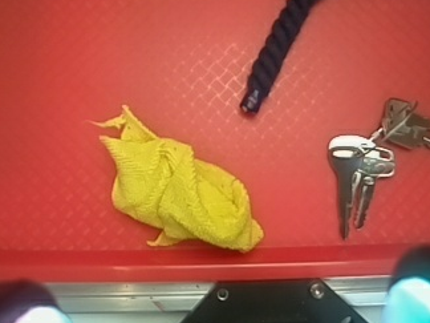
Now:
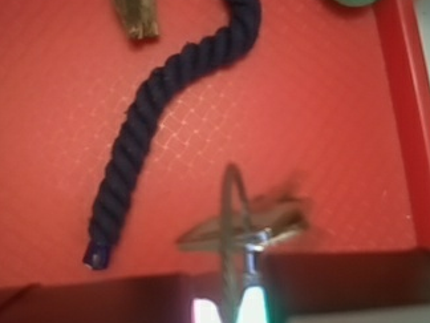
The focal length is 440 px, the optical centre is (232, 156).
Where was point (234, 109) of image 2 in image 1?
[365, 15]
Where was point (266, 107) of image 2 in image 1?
[391, 17]
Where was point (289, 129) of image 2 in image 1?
[408, 37]
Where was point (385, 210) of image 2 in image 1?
out of view
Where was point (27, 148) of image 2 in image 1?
[206, 22]
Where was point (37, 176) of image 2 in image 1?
[211, 44]
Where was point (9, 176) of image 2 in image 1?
[190, 41]
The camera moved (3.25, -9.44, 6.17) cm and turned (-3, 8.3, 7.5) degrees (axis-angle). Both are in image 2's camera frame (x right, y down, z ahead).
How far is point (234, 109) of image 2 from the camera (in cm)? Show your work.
In image 1: (365, 15)
Lens distortion: small
With the camera's turn undone = (365, 15) rotated by (3, -8.3, -7.5) degrees = (279, -18)
Disparity in y = -18 - 109 = -127 px
Pixels from centre = -18 - 156 = -174 px
Depth = (focal length * move down - pixels from centre * move ahead) / disparity = (440 * (-9.44) - (-174) * 6.17) / (-127) = (-4153.6 - (-1073.58)) / (-127) = -3080.02 / (-127) = 24.3 cm
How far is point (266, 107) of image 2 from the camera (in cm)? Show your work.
In image 1: (391, 17)
Lens distortion: small
With the camera's turn undone = (391, 17) rotated by (3, -8.3, -7.5) degrees = (304, -18)
Disparity in y = -18 - 107 = -125 px
Pixels from centre = -18 - 156 = -174 px
Depth = (focal length * move down - pixels from centre * move ahead) / disparity = (440 * (-9.44) - (-174) * 6.17) / (-125) = (-4153.6 - (-1073.58)) / (-125) = -3080.02 / (-125) = 24.6 cm
